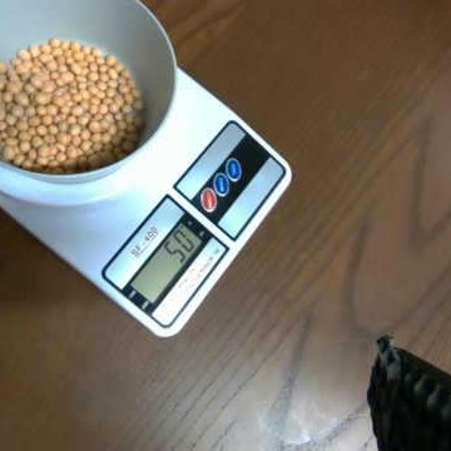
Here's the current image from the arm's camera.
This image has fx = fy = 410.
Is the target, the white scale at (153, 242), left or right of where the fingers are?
left
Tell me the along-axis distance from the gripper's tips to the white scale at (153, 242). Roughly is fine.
0.16 metres
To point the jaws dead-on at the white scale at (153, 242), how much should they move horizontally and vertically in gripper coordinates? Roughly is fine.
left 0.02 metres, down 0.05 metres
